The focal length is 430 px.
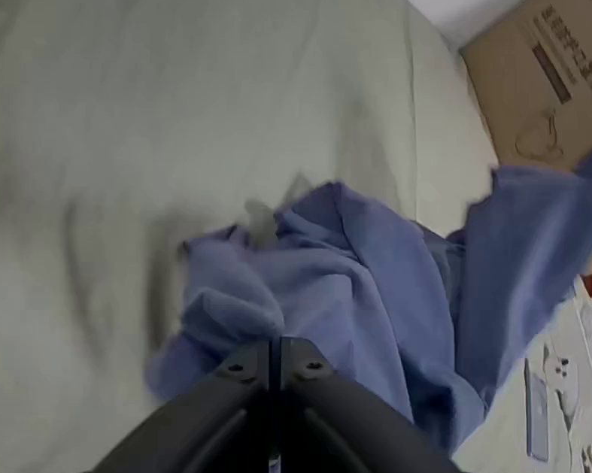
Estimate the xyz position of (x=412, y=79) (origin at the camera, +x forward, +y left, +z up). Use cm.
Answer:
(72.1, -21.5, 27.9)

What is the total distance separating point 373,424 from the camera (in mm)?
77

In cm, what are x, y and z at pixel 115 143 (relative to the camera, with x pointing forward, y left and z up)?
(28.2, 12.9, 6.4)

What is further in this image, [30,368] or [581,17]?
[581,17]

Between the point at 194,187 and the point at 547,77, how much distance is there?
945 millimetres

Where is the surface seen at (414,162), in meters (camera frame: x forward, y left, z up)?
(0.585, -0.169, 0.102)

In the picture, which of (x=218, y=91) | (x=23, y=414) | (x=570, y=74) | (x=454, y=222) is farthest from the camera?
(x=570, y=74)

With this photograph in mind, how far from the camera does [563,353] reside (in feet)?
2.200

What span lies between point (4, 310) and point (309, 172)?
0.297 m

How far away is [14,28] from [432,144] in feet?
1.947

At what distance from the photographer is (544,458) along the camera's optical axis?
1.793 feet

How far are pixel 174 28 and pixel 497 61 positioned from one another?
974 millimetres

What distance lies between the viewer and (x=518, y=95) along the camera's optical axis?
0.934 metres

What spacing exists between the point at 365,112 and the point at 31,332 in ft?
1.533

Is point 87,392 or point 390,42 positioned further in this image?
point 390,42

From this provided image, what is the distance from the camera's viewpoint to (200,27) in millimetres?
391

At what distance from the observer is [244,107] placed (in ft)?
1.272

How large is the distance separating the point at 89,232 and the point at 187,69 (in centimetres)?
18.8

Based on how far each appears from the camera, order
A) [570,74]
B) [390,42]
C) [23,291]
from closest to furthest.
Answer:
1. [23,291]
2. [390,42]
3. [570,74]

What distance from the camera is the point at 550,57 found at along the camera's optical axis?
0.879 meters

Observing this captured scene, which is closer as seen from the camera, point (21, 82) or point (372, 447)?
point (372, 447)

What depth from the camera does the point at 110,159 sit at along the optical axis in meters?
0.276

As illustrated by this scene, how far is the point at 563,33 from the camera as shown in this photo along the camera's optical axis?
857 millimetres
